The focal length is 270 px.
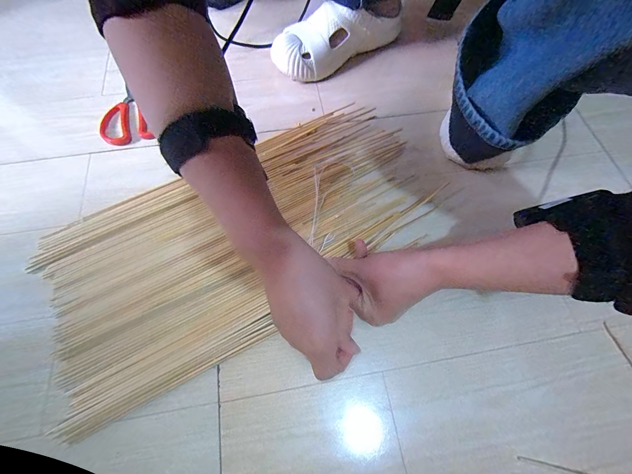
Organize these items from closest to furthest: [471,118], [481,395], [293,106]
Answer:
[481,395]
[471,118]
[293,106]

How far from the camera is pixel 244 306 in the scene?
1.035 feet

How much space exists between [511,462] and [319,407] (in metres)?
0.195

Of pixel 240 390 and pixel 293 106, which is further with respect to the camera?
pixel 293 106

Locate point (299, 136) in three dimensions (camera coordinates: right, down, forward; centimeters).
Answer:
(-2.5, -15.1, 40.9)

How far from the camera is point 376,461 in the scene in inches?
10.80

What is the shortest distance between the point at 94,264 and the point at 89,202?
94 mm

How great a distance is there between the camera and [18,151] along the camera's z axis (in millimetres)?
408

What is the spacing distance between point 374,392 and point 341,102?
1.393 feet

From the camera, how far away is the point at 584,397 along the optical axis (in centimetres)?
28.9

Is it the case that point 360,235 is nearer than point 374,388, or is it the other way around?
point 374,388

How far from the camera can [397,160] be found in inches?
15.87

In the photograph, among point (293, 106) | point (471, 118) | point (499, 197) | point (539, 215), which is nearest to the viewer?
point (539, 215)

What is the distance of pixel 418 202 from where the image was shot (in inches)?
14.92

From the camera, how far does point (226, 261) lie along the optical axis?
34.1 cm

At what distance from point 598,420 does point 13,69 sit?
3.158ft

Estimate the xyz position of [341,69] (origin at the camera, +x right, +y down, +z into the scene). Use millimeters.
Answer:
(45, -290, 475)

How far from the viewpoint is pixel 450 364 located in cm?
30.4

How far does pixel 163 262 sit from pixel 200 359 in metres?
0.129

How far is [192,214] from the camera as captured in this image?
14.38 inches

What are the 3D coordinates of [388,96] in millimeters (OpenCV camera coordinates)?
(123, -241, 467)

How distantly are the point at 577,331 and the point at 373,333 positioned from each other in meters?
0.233

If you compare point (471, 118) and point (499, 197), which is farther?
point (499, 197)
